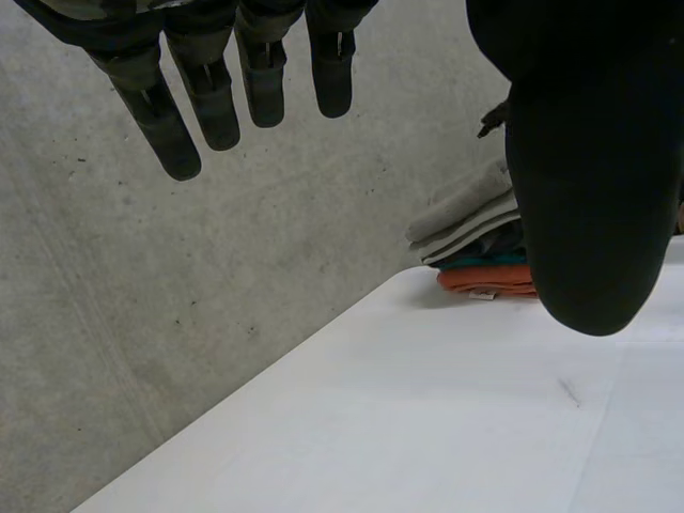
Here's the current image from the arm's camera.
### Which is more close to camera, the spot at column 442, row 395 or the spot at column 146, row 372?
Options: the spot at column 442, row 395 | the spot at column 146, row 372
the spot at column 442, row 395

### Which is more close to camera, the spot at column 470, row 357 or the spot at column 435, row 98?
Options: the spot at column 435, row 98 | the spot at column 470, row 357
the spot at column 470, row 357

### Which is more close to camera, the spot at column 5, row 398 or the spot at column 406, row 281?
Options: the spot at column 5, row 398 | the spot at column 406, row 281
the spot at column 5, row 398

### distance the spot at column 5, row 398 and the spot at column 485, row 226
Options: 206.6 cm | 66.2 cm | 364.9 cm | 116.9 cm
66.2 cm

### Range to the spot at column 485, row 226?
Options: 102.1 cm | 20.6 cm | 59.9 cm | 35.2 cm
59.9 cm

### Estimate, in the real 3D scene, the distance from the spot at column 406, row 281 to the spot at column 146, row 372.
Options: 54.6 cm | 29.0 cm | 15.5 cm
54.6 cm

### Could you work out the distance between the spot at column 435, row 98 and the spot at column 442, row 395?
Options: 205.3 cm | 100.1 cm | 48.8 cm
100.1 cm

